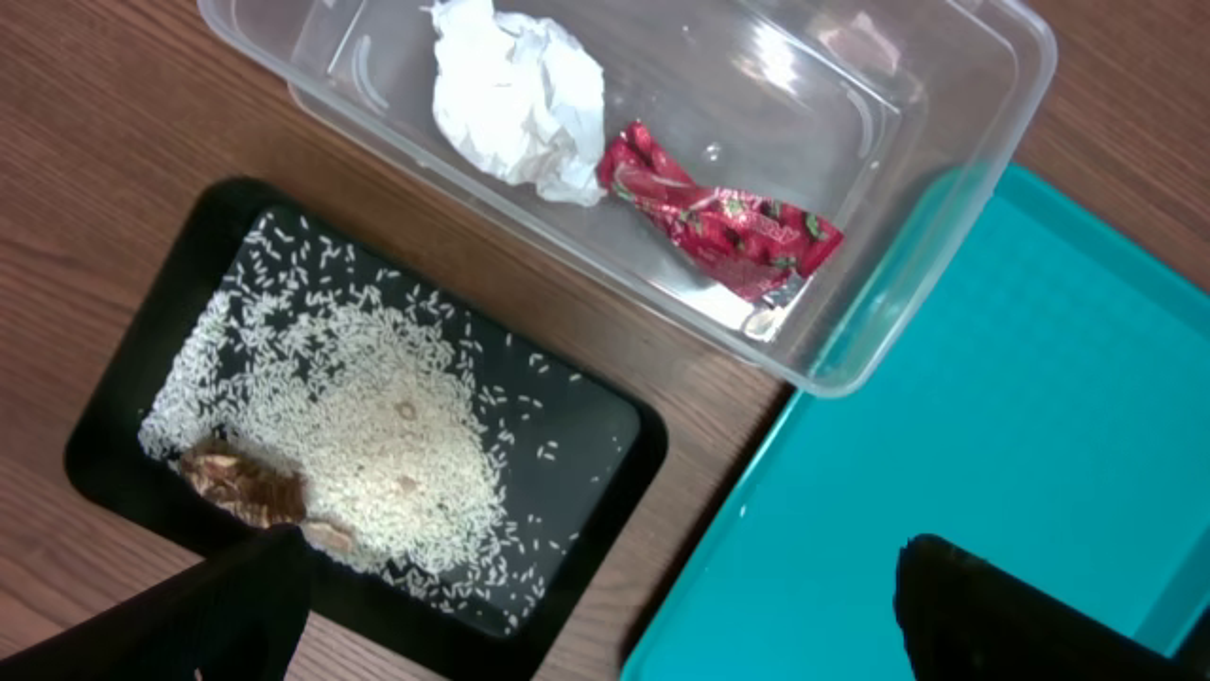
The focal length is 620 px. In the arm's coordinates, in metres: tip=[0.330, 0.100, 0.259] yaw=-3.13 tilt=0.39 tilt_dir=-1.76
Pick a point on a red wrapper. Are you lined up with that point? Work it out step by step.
Red wrapper: pixel (753, 239)
Going straight down, the gripper lands at: (569, 366)
Gap right in the picture ≈ 0.091 m
Gap up in the picture ≈ 0.069 m
Picture right, in the arm's axes = (cos(yaw), sin(yaw)) = (cos(-3.13), sin(-3.13)) = (-1.000, -0.012)
Picture up, in the arm's axes = (-sin(yaw), cos(yaw)) = (0.012, -1.000)
Move = gap right · picture right + gap up · picture up = 0.091 · (-1.000, -0.012) + 0.069 · (0.012, -1.000) = (-0.090, -0.070) m
Goal = tip + move = (0.330, 0.100) + (-0.090, -0.070) = (0.240, 0.030) m
Length of the move = √((-0.090)² + (-0.070)²) = 0.114 m
Lined up (within 0.02 m)? 0.114 ≥ 0.02, so no
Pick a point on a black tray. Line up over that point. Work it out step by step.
Black tray: pixel (581, 492)
Going straight down, the gripper lands at: (569, 366)
Gap right in the picture ≈ 0.007 m
Gap up in the picture ≈ -0.076 m
Picture right, in the arm's axes = (cos(yaw), sin(yaw)) = (cos(-3.13), sin(-3.13)) = (-1.000, -0.012)
Picture up, in the arm's axes = (-sin(yaw), cos(yaw)) = (0.012, -1.000)
Move = gap right · picture right + gap up · picture up = 0.007 · (-1.000, -0.012) + (-0.076) · (0.012, -1.000) = (-0.008, 0.076) m
Goal = tip + move = (0.330, 0.100) + (-0.008, 0.076) = (0.322, 0.176) m
Length of the move = √((-0.008)² + 0.076²) = 0.076 m
Lined up already (within 0.02 m)? 0.076 ≥ 0.02, so no
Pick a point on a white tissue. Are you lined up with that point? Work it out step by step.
White tissue: pixel (518, 91)
Going straight down, the gripper lands at: (569, 366)
Gap right in the picture ≈ -0.026 m
Gap up in the picture ≈ 0.141 m
Picture right, in the arm's axes = (cos(yaw), sin(yaw)) = (cos(-3.13), sin(-3.13)) = (-1.000, -0.012)
Picture up, in the arm's axes = (-sin(yaw), cos(yaw)) = (0.012, -1.000)
Move = gap right · picture right + gap up · picture up = -0.026 · (-1.000, -0.012) + 0.141 · (0.012, -1.000) = (0.028, -0.141) m
Goal = tip + move = (0.330, 0.100) + (0.028, -0.141) = (0.358, -0.041) m
Length of the move = √(0.028² + (-0.141)²) = 0.144 m
Lined up (within 0.02 m)? 0.144 ≥ 0.02, so no
